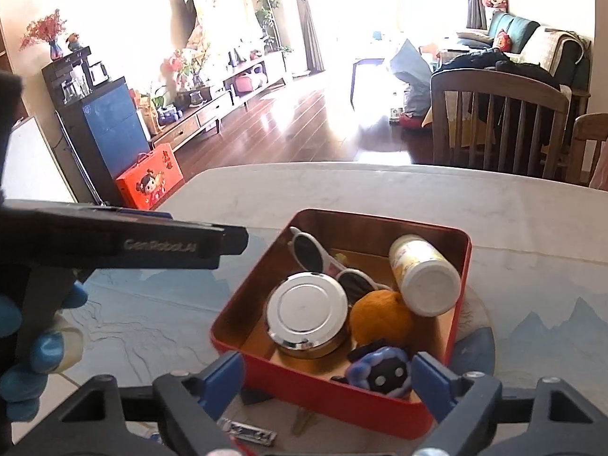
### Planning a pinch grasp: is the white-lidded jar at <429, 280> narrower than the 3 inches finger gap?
yep

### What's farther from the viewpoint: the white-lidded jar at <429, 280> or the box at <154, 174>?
box

